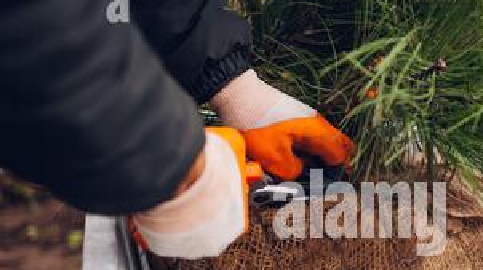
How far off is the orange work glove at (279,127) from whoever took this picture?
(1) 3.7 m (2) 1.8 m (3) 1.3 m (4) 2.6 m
(3) 1.3 m
